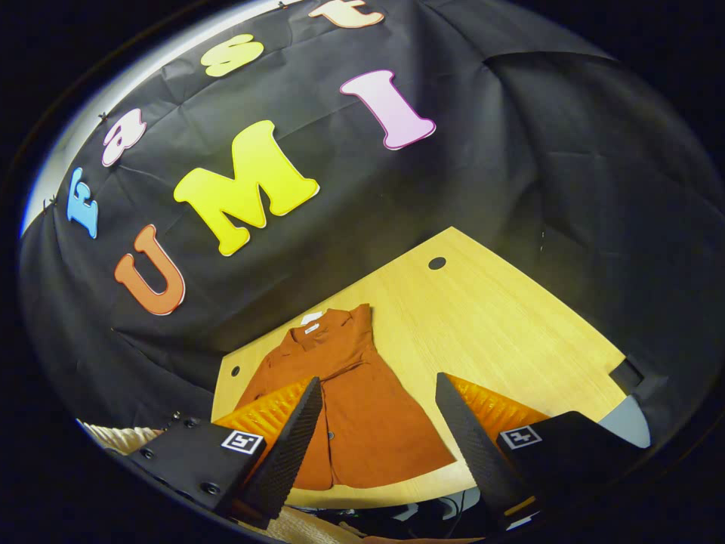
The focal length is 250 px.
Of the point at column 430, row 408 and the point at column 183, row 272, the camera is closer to the point at column 430, row 408.
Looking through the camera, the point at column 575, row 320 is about 311 millimetres away.
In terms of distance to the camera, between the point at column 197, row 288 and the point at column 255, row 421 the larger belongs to the point at column 197, row 288.
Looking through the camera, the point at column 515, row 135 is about 558 millimetres away.
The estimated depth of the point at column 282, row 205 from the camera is 621 millimetres.
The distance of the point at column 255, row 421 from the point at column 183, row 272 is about 778 millimetres.
